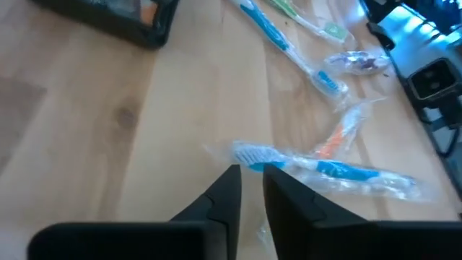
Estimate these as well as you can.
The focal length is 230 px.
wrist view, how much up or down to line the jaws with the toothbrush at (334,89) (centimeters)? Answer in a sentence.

Shift 2.0 centimetres up to line up.

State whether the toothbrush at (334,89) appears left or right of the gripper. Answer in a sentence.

That's right.

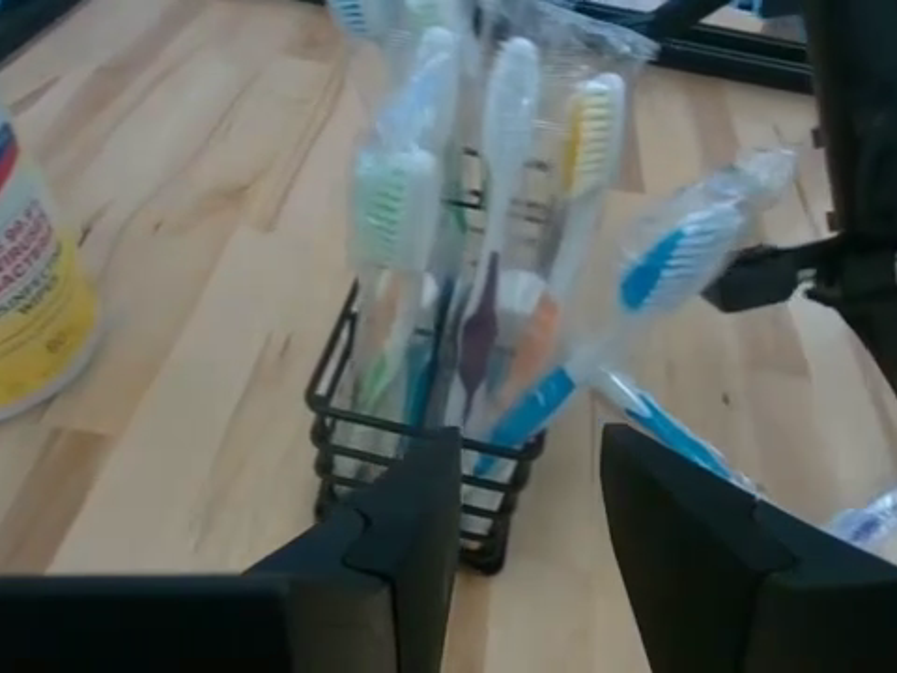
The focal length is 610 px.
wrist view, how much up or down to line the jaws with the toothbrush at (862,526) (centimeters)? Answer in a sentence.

Shift 12.9 centimetres down to line up.

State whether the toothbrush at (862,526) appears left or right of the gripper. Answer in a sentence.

That's right.

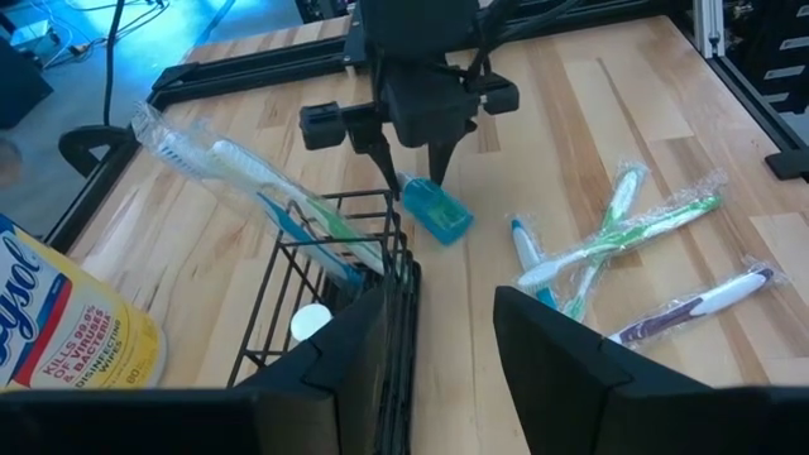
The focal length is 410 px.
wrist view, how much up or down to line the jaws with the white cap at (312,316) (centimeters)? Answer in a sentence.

Shift 5.9 centimetres down to line up.

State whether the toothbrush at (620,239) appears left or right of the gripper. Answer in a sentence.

That's right.

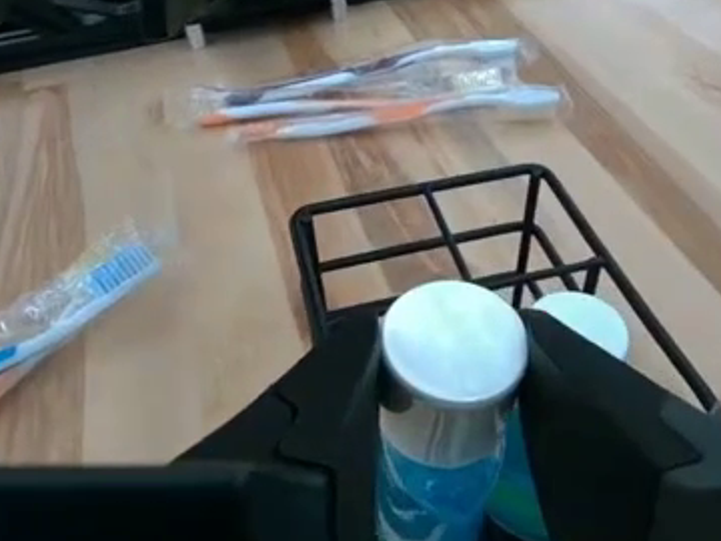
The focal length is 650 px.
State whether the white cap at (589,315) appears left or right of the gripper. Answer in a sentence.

That's right.

